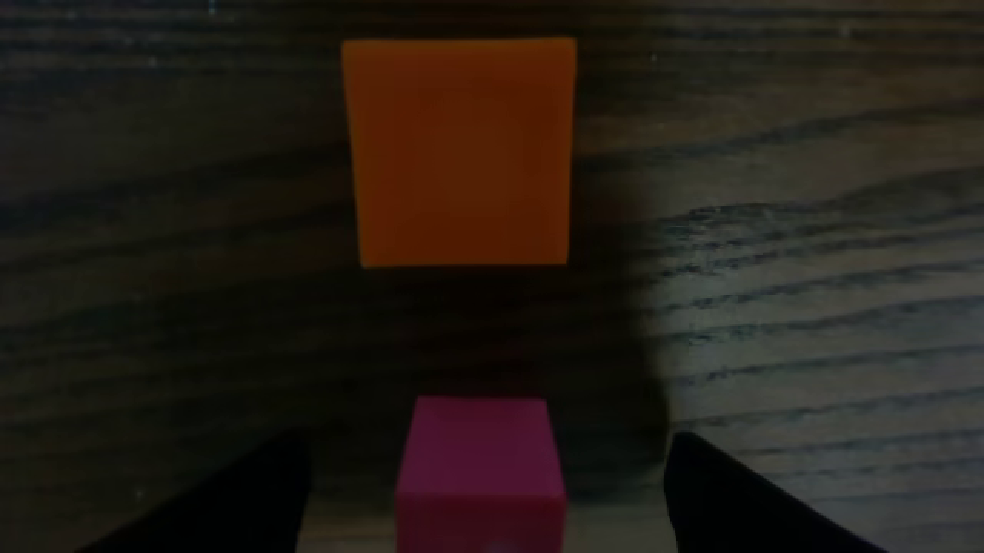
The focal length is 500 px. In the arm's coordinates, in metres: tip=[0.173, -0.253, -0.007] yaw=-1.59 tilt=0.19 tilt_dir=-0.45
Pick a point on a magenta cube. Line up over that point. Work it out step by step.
Magenta cube: pixel (478, 469)
Where the gripper would land: (482, 461)
Offset right in the picture ≈ 0.000 m
Offset up in the picture ≈ 0.011 m
Picture right, in the arm's axes = (cos(yaw), sin(yaw)) = (cos(-1.59), sin(-1.59)) = (-0.019, -1.000)
Picture up, in the arm's axes = (-sin(yaw), cos(yaw)) = (1.000, -0.019)
Move = offset right × picture right + offset up × picture up = 0.000 × (-0.019, -1.000) + 0.011 × (1.000, -0.019) = (0.011, 0.000) m
Target = tip + move = (0.173, -0.253) + (0.011, 0.000) = (0.184, -0.253) m
Length of the move = √(0.011² + 0.000²) = 0.011 m
Lined up before the move (within 0.02 m)? 0.011 < 0.02, so yes
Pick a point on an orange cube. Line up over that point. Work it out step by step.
Orange cube: pixel (458, 149)
Where the gripper would land: (482, 461)
Offset right in the picture ≈ -0.003 m
Offset up in the picture ≈ 0.060 m
Picture right, in the arm's axes = (cos(yaw), sin(yaw)) = (cos(-1.59), sin(-1.59)) = (-0.019, -1.000)
Picture up, in the arm's axes = (-sin(yaw), cos(yaw)) = (1.000, -0.019)
Move = offset right × picture right + offset up × picture up = -0.003 × (-0.019, -1.000) + 0.060 × (1.000, -0.019) = (0.060, 0.002) m
Target = tip + move = (0.173, -0.253) + (0.060, 0.002) = (0.233, -0.251) m
Length of the move = √(0.060² + 0.002²) = 0.060 m
Lined up before the move (within 0.02 m)? 0.060 ≥ 0.02, so no
